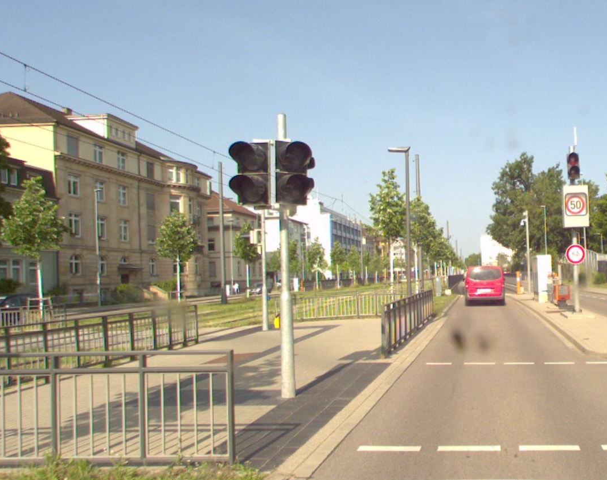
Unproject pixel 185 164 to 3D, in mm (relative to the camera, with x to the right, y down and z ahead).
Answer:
(-13046, -8954, 75877)

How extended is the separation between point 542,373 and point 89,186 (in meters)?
60.2

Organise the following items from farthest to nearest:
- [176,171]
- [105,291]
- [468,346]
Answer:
[176,171] → [105,291] → [468,346]

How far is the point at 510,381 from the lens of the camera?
23.1ft

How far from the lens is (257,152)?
23.2 ft

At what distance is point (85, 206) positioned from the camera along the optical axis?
6178 cm

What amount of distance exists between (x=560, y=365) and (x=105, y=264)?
6055cm

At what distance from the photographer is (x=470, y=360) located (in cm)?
899

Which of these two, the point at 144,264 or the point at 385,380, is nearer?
the point at 385,380

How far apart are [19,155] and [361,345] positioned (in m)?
54.2

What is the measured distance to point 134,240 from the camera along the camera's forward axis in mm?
68735

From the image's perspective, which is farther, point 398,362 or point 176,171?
point 176,171

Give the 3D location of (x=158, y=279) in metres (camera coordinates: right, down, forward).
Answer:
(-15.53, 4.67, 72.44)

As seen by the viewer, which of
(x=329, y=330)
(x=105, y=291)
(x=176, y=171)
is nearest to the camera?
(x=329, y=330)

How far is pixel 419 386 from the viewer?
7.20m

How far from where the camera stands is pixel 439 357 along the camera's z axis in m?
9.54

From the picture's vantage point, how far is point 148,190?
236ft

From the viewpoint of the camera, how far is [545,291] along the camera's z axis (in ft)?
76.3

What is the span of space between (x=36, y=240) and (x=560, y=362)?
74.2 ft

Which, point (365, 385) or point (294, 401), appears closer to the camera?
point (294, 401)

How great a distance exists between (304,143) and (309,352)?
201 inches

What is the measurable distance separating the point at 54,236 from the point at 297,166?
21204mm

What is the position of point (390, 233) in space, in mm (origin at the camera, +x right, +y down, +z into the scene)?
(3538, -258, 22125)
